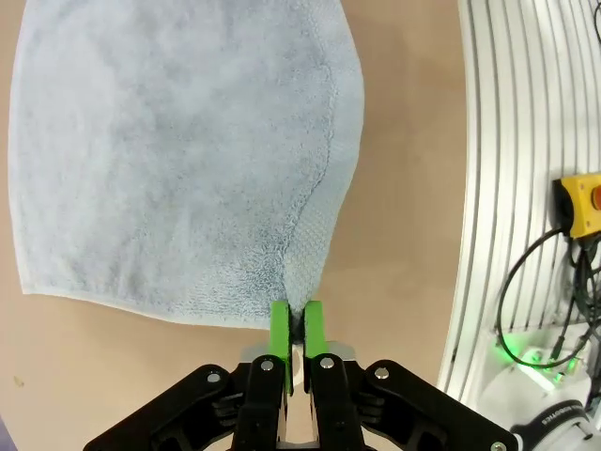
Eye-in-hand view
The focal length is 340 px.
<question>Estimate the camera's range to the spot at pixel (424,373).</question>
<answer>28 centimetres.</answer>
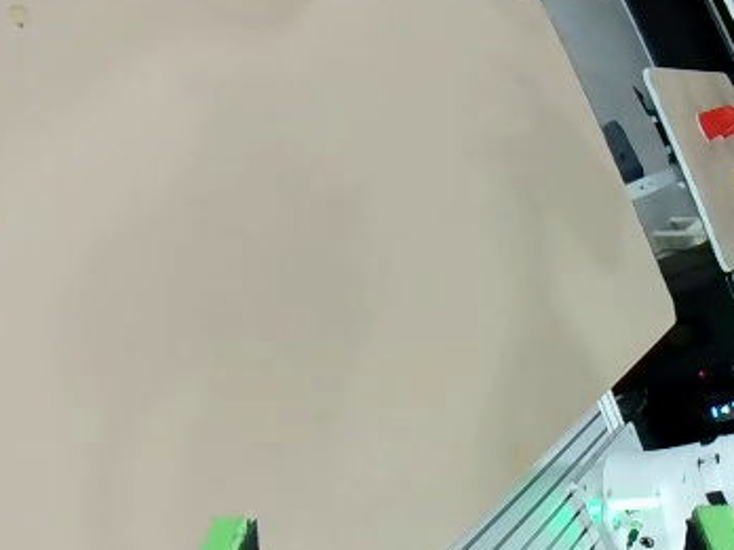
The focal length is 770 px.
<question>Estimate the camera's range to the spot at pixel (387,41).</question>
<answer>81 centimetres.</answer>
